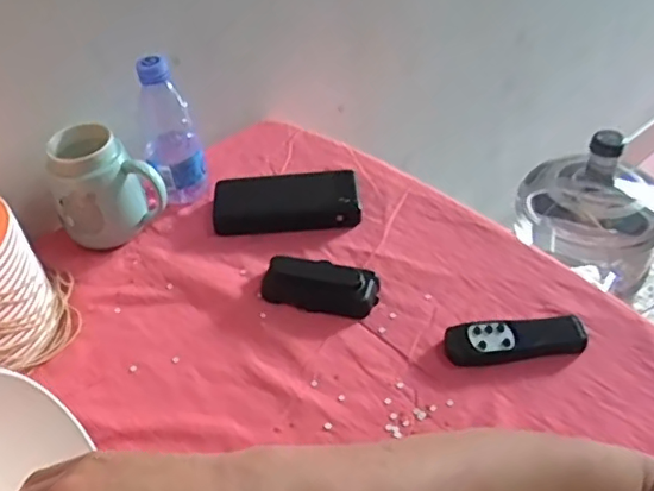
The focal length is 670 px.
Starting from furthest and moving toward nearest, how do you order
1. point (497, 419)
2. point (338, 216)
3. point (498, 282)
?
point (338, 216), point (498, 282), point (497, 419)

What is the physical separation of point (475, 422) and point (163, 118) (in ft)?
1.418

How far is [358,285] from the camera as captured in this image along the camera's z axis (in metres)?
0.621

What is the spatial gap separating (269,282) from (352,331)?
9.5cm

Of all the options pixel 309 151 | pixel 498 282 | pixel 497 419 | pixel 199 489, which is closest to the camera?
pixel 199 489

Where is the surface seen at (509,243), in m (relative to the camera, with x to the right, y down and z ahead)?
(0.180, -0.002, 0.681)

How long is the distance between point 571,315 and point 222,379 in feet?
1.022

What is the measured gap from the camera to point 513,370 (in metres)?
0.571

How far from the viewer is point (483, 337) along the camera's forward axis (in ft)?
1.895

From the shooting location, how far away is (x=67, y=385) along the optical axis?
0.570 meters

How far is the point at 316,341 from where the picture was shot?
0.601m

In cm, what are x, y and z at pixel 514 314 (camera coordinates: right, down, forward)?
(16.7, 6.2, 61.6)

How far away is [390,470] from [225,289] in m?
0.335

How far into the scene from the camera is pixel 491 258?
0.668 metres

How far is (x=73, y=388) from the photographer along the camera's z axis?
0.568m

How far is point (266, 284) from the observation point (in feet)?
2.105

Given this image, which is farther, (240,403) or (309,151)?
(309,151)

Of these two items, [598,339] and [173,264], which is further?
[173,264]

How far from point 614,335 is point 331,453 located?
34.8cm

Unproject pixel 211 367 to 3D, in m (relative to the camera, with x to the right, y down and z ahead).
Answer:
(-0.103, 0.108, 0.583)

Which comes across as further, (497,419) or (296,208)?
(296,208)

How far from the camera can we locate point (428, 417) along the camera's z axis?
1.766ft

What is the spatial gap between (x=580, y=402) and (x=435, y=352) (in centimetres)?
11.9
